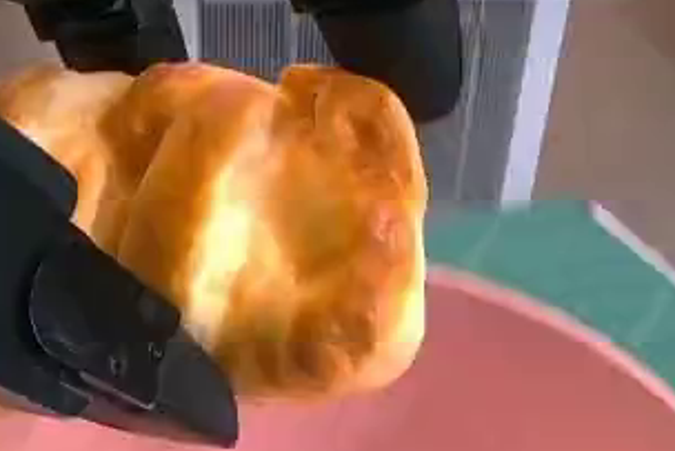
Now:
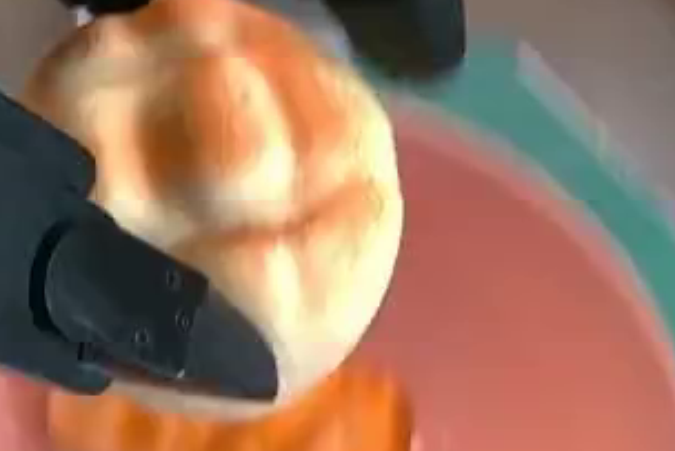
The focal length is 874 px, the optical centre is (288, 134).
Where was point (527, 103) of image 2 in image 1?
[607, 260]
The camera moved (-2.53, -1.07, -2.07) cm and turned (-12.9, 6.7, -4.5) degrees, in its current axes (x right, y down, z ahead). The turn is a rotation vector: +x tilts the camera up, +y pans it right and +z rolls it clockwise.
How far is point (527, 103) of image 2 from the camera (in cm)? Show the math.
Same point in image 1: (607, 260)
Lens distortion: small
With the camera's turn undone = (607, 260) rotated by (12.9, -6.7, 4.5) degrees = (490, 81)
Shift in x = 490 - 527 = -37 px
Pixels from centre = 490 - 288 = 202 px
Depth = (focal length × move right - pixels from centre × move ahead) / shift = (874 × (-2.53) - 202 × (-2.07)) / (-37) = (-2211.22 - (-418.14)) / (-37) = -1793.08 / (-37) = 48.5 cm
